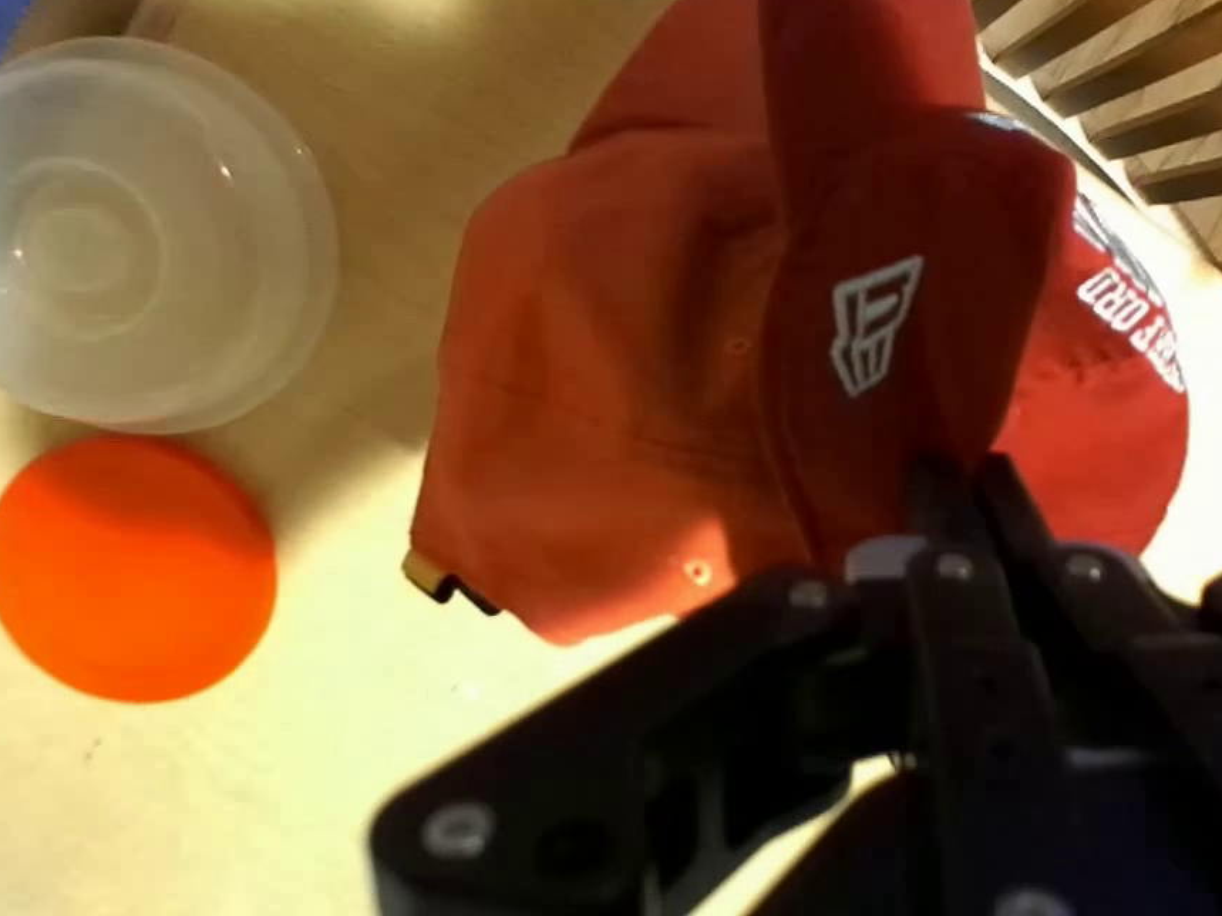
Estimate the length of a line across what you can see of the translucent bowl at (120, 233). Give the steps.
Real size ≈ 19.1 cm
Opposite edges: (86, 422), (157, 43)
Apparent size = sqrt((157 - 86)^2 + (422 - 43)^2) = 386 px
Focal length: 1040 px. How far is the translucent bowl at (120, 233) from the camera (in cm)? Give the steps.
Depth = focal length * real size / apparent size = 1040 * 19.1 / 386 = 51.5 cm
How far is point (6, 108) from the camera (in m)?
0.484
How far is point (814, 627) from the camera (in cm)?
11.4
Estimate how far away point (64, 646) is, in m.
0.587
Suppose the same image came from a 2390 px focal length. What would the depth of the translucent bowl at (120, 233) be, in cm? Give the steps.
Depth = focal length * real size / apparent size = 2390 * 19.1 / 386 = 118.3 cm
